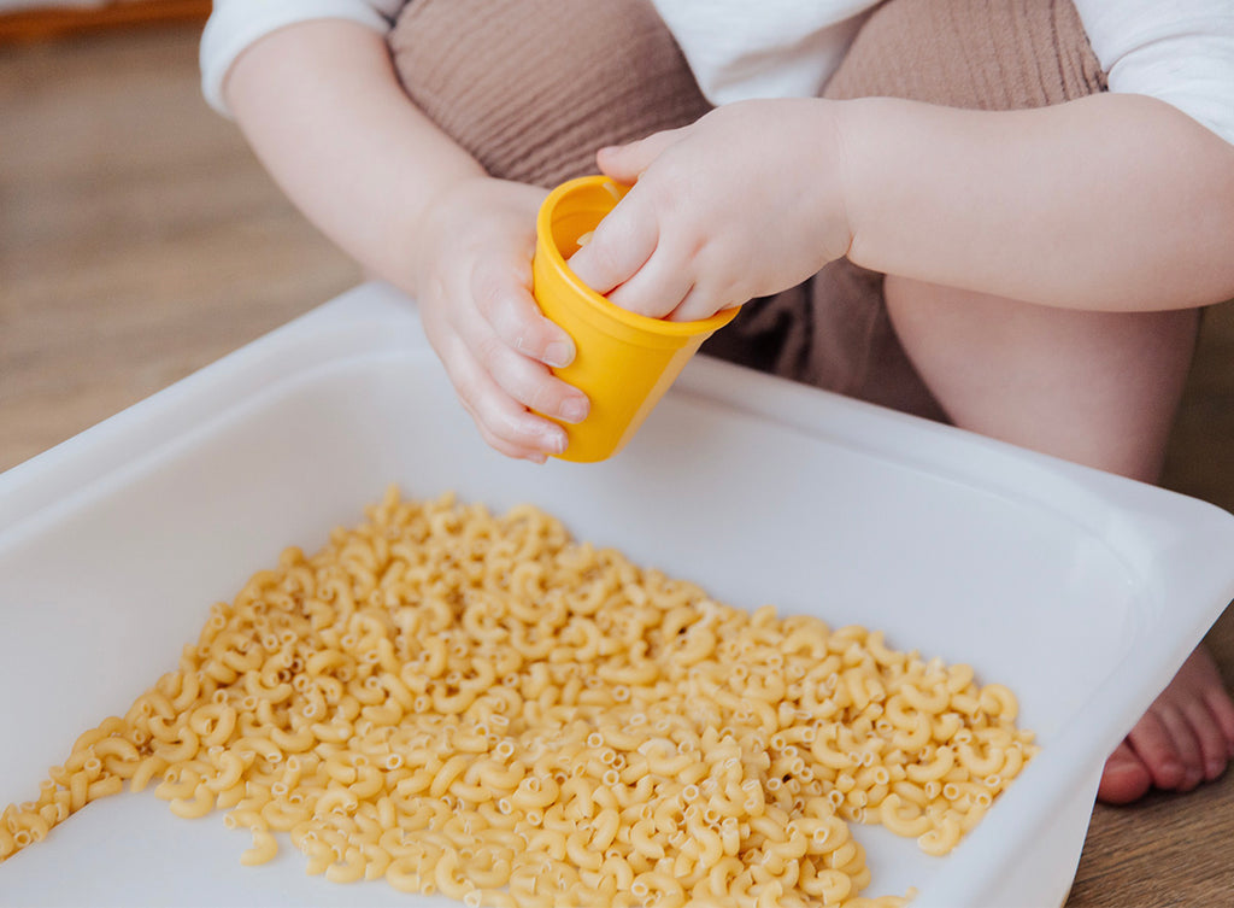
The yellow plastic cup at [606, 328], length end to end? 0.076 m.
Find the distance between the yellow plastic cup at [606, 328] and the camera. 0.561 m.
